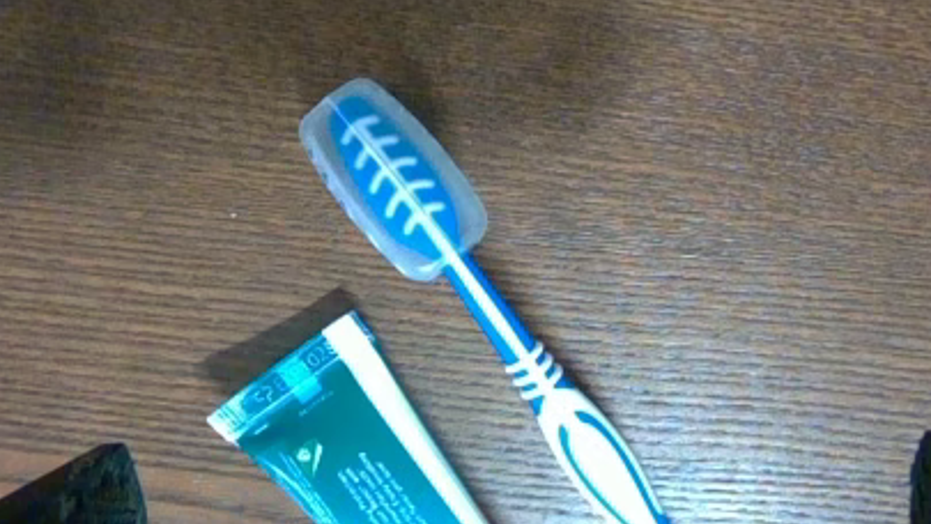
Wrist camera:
Q1. How far should you strafe to line up with the teal toothpaste tube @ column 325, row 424?
A1. 3.4 centimetres left, approximately.

Q2. 6 centimetres forward along the gripper axis — would that still leave it short of the teal toothpaste tube? Write 1 for yes and 0 for no.
A2. 0

Q3. What's the left-right and up-down distance between where the gripper is pointing and the blue-and-white toothbrush?
A3. Move 1.9 centimetres left and 2.4 centimetres up to align with the blue-and-white toothbrush.

Q4. By how much should the gripper move forward to bring its tips level with the blue-and-white toothbrush?
A4. I'd say 4.7 centimetres.

